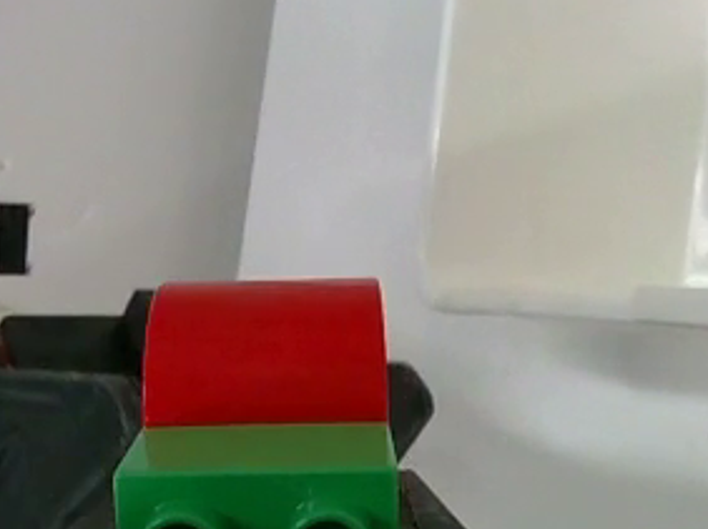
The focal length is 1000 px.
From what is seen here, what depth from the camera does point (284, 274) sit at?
636 millimetres

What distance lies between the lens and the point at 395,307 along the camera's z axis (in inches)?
19.53

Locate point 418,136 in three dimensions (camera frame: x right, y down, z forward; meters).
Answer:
(0.031, -0.062, 0.497)

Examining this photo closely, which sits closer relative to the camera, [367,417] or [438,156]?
[367,417]

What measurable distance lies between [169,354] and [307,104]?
521 mm

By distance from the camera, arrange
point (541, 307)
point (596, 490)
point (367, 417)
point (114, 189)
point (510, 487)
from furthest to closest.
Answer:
1. point (114, 189)
2. point (510, 487)
3. point (596, 490)
4. point (541, 307)
5. point (367, 417)

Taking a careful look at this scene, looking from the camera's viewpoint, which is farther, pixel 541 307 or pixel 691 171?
pixel 691 171

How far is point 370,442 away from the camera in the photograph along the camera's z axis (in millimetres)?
119

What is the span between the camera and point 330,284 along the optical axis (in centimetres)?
14.1

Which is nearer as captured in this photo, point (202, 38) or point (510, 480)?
point (510, 480)

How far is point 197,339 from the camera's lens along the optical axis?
0.130 metres

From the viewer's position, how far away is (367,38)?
0.566 metres

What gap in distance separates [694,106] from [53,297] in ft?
1.746

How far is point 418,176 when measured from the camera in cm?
49.1

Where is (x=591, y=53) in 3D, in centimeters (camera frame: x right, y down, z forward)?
(7.1, -6.3, 30.8)

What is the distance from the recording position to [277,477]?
10.8 centimetres

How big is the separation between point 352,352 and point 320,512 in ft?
0.094

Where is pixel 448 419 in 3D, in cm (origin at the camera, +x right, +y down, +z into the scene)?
(4.1, 6.9, 43.8)

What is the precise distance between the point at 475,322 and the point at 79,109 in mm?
418

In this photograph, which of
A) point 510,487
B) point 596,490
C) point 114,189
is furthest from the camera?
point 114,189

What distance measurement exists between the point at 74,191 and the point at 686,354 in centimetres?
52.7

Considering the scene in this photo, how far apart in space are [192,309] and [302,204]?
0.493 meters

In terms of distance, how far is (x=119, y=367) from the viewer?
0.281m
